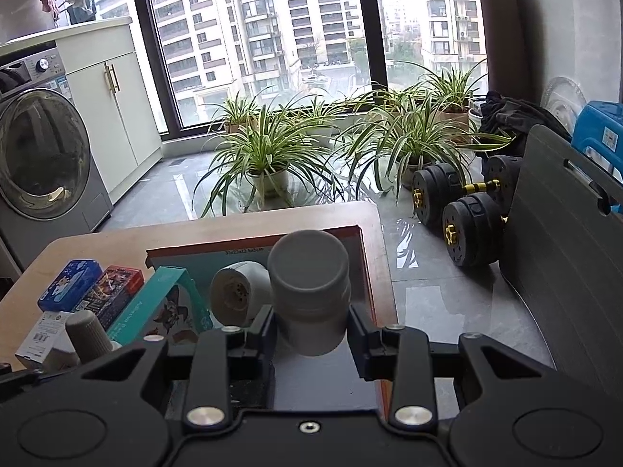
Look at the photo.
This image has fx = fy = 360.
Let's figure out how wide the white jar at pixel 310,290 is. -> Something like 1.0 inches.
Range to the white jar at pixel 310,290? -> About 4.2 inches from the camera.
